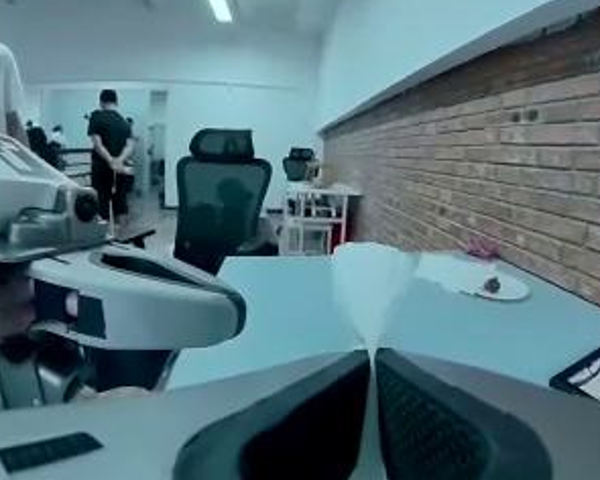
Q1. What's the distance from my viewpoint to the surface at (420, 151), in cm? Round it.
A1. 137 cm

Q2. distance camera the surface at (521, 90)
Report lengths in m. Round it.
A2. 0.66 m

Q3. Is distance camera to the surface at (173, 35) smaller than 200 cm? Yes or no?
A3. No

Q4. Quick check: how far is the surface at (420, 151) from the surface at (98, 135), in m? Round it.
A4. 3.01 m

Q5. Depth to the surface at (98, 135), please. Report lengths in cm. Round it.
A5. 280 cm

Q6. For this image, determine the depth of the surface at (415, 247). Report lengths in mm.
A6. 1453 mm

